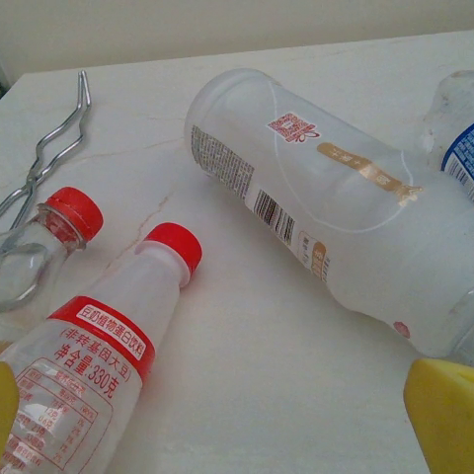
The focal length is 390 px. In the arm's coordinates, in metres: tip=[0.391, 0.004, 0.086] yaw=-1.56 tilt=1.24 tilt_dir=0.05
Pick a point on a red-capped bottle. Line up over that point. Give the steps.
Red-capped bottle: at (82, 364)
Going straight down, the gripper lands at: (230, 465)
Gap right in the image ≈ -0.043 m
Gap up in the image ≈ 0.017 m
Image right, in the arm's axes = (cos(yaw), sin(yaw)) = (cos(-1.56), sin(-1.56)) = (0.011, -1.000)
Image up, in the arm's axes = (-sin(yaw), cos(yaw)) = (1.000, 0.011)
Move = gap right * image right + gap up * image up = -0.043 * (0.011, -1.000) + 0.017 * (1.000, 0.011) = (0.017, 0.043) m
Target = tip + move = (0.391, 0.004) + (0.017, 0.043) = (0.408, 0.047) m
Length of the move = sqrt(0.017^2 + 0.043^2) = 0.046 m
Lined up to begin with (within 0.02 m)? 0.046 >= 0.02, so no
